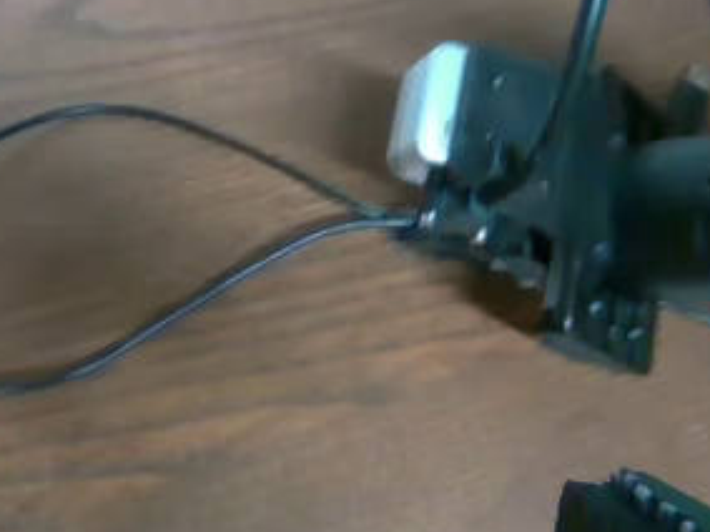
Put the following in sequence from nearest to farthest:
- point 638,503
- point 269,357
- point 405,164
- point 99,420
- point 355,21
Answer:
point 638,503
point 405,164
point 99,420
point 269,357
point 355,21

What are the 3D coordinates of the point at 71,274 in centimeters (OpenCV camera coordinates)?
(-13.1, 0.4, 36.0)

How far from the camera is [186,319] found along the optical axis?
0.36 metres

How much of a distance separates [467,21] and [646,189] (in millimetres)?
195

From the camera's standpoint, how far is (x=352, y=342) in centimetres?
36.8

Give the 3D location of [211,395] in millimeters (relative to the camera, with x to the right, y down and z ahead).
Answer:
(-62, 55, 348)

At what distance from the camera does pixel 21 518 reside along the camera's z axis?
31.5cm

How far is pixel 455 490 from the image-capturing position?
34.8 cm

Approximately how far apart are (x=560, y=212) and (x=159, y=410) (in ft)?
0.58

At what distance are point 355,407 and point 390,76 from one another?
0.18 m

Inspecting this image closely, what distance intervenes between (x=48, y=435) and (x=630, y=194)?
9.52 inches

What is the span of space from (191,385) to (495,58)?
181mm

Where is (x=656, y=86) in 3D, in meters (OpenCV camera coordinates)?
(0.150, -0.092, 0.450)

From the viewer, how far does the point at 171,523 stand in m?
0.32

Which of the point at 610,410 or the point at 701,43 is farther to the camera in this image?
the point at 701,43

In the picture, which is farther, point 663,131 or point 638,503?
point 663,131

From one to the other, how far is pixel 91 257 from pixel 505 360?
190 millimetres

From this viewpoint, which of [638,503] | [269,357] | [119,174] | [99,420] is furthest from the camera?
[119,174]

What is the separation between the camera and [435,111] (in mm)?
262

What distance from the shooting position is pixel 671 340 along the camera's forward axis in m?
0.39

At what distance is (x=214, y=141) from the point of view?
400mm

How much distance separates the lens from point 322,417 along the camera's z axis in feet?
1.15

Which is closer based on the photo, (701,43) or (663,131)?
(663,131)
